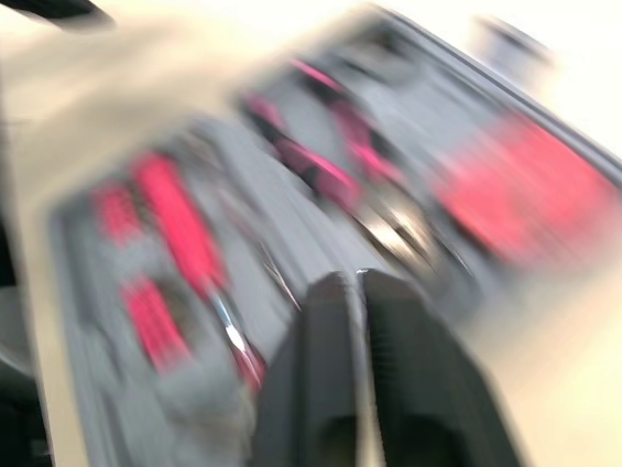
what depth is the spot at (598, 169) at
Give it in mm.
179
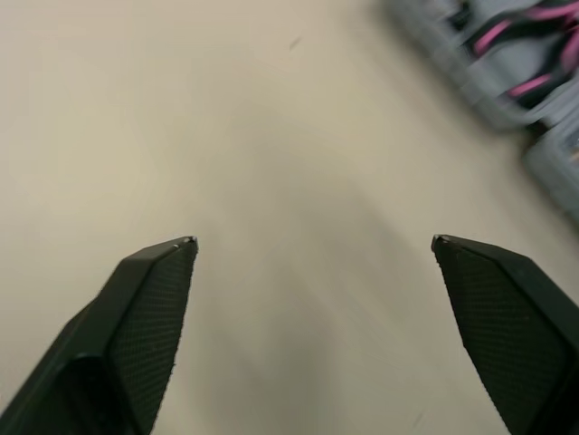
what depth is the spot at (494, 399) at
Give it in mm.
73
